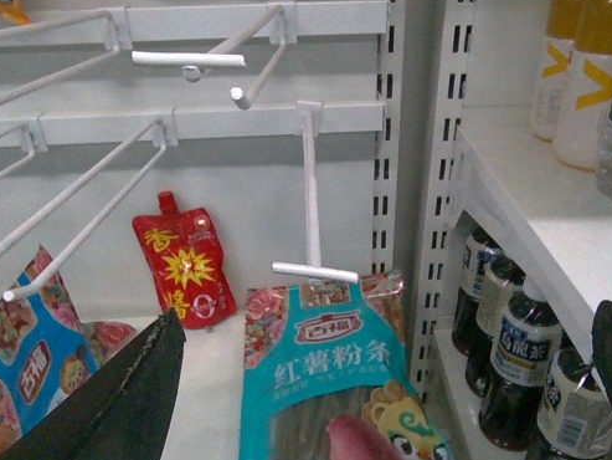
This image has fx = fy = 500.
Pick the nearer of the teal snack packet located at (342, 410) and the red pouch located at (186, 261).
the teal snack packet
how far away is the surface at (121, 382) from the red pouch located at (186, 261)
21.2 inches
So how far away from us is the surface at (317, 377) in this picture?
19.7 inches
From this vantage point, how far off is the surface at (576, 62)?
15.7 inches
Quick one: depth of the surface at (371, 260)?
25.3 inches
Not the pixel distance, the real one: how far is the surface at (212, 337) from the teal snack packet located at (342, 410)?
8.8 inches
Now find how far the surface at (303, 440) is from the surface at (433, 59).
16.0 inches
